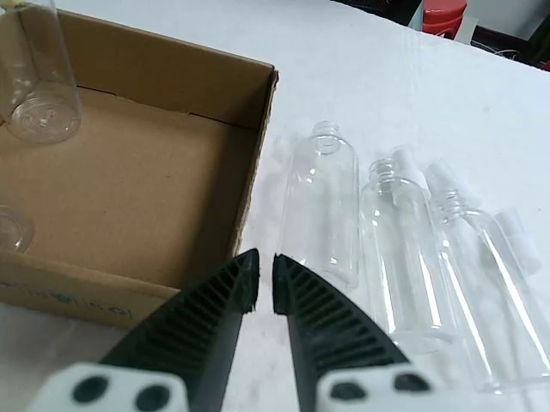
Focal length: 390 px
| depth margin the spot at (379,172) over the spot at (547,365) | 5.9cm. |
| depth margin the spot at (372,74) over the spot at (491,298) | 10.7cm. |
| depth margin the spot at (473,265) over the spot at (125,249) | 3.5cm. |
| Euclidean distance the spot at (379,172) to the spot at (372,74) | 11.1cm. |
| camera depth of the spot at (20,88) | 22.7cm. |
